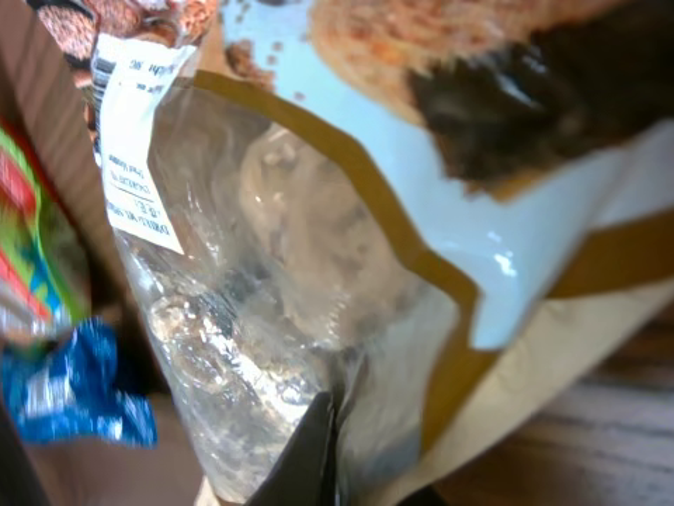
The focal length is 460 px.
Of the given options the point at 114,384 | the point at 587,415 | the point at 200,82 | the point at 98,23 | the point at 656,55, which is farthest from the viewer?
the point at 114,384

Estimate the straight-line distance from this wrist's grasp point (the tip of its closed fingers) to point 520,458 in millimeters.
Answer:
43

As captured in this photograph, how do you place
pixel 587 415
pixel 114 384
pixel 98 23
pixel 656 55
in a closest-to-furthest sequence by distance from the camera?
pixel 656 55, pixel 587 415, pixel 98 23, pixel 114 384

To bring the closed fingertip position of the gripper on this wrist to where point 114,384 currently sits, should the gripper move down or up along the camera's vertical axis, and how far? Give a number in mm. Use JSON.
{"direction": "down", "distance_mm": 22}

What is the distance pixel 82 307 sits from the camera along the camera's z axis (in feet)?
0.653

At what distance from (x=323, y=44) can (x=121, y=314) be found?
17.0cm

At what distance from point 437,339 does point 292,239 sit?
43 mm

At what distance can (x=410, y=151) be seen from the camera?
8.8cm

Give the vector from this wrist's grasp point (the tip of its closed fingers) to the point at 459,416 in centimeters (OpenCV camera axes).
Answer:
(2.6, 0.3, 0.8)

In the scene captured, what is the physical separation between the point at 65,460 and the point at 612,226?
0.472 m

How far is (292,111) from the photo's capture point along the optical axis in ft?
0.337

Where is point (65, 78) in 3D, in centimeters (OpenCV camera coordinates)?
(-10.3, -6.6, 17.3)

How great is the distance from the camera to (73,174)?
7.70 inches

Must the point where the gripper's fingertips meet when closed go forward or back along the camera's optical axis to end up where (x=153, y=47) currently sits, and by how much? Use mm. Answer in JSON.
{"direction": "forward", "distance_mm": 35}

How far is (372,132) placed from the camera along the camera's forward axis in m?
0.092

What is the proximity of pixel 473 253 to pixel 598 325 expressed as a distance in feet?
0.084

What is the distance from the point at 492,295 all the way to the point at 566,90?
4.0 centimetres

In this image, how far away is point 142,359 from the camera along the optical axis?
21.6cm

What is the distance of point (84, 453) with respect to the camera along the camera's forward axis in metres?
0.352

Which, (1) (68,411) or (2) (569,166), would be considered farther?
(1) (68,411)

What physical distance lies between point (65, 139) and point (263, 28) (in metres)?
0.131

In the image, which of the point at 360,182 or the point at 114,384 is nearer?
the point at 360,182

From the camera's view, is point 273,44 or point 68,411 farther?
point 68,411

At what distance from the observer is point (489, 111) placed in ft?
0.254

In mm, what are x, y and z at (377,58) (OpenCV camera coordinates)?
(8, -37, 86)

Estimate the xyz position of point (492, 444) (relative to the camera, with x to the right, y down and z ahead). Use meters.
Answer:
(0.036, 0.044, 0.104)

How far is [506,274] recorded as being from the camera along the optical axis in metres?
0.086
